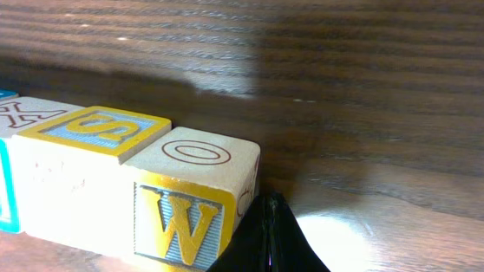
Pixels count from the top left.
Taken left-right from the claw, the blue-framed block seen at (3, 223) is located 7.3 cm to the left.
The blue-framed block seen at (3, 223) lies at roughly 7.9 cm from the camera.
